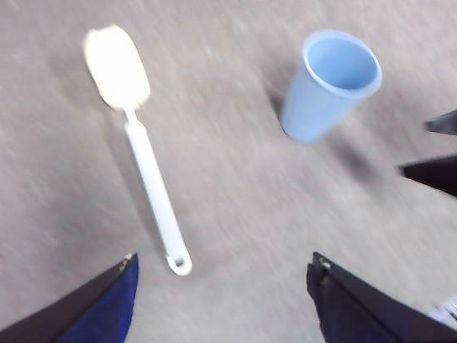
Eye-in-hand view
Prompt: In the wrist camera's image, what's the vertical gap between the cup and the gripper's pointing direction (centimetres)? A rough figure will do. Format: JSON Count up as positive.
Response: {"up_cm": 4}

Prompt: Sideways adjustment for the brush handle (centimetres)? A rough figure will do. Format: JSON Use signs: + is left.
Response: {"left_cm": 4}

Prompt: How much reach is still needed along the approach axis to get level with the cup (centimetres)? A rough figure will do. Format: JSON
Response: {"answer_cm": 34}

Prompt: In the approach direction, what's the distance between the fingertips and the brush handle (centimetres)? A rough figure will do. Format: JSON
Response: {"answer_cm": 20}

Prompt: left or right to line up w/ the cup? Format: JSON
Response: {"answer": "right"}

